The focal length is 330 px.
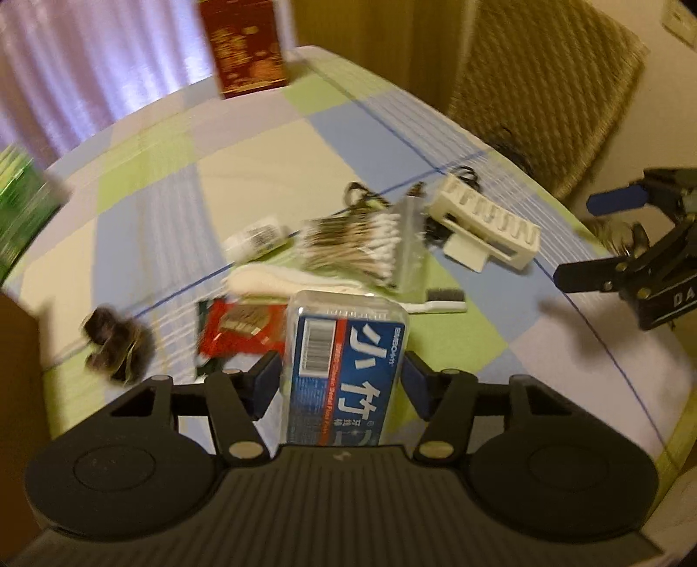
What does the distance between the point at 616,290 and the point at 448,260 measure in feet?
0.45

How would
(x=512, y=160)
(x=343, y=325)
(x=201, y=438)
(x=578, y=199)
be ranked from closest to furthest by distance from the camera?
(x=343, y=325)
(x=201, y=438)
(x=578, y=199)
(x=512, y=160)

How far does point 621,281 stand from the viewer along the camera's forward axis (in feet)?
0.42

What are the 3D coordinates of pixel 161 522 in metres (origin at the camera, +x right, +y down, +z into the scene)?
(-0.030, 0.041, 0.036)

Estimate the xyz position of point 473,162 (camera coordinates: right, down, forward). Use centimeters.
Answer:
(14.4, -12.6, 31.9)

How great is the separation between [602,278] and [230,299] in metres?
0.26

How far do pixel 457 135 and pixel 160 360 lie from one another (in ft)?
1.27

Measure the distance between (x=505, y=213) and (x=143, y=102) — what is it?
1.53 meters

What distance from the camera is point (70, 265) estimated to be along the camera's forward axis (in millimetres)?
276

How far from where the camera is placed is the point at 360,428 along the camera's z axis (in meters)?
0.13

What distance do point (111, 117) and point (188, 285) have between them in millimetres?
1407

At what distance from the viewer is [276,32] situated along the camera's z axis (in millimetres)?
358

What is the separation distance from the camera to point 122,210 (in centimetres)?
31.4

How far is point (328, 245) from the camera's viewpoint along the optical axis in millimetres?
225

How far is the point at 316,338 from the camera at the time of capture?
0.12 m

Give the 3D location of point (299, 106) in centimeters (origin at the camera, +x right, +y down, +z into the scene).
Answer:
(-5.8, -23.3, 39.9)

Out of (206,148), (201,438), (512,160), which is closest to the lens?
(201,438)

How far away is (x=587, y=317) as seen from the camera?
0.693 feet

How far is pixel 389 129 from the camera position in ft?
1.17

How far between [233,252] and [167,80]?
1374 mm

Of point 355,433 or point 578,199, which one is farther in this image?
point 578,199

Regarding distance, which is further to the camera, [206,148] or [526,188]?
[206,148]

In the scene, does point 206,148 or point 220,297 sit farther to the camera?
point 206,148
